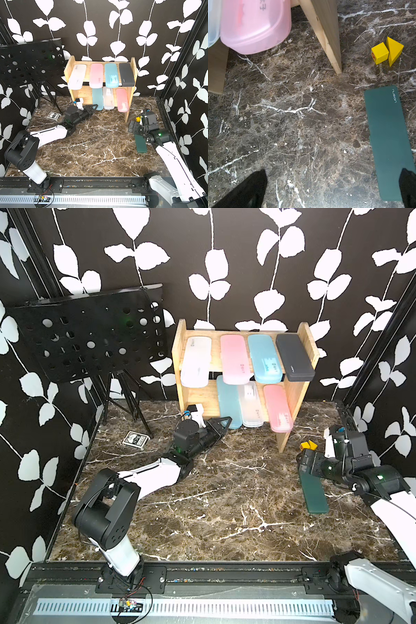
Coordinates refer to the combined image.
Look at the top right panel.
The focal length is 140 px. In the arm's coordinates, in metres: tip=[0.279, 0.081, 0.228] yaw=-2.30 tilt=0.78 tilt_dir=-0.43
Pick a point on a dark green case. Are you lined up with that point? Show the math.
Dark green case: pixel (389, 142)
Where the gripper would land, going straight down: (360, 151)
Error right in the picture ≈ 0.057 m
Error up in the picture ≈ 0.019 m
Picture right, in the arm's axes = (cos(yaw), sin(yaw)) = (cos(-2.30), sin(-2.30)) = (-0.666, -0.746)
Picture up, in the arm's axes = (-sin(yaw), cos(yaw)) = (0.746, -0.666)
Move = error right × picture right + error up × picture up = 0.057 × (-0.666, -0.746) + 0.019 × (0.746, -0.666) = (-0.024, -0.055) m
Target = tip + move = (0.279, 0.081) + (-0.024, -0.055) = (0.255, 0.026) m
Distance to move = √((-0.024)² + (-0.055)²) = 0.060 m
Lined up (within 0.02 m)? 0.060 ≥ 0.02, so no
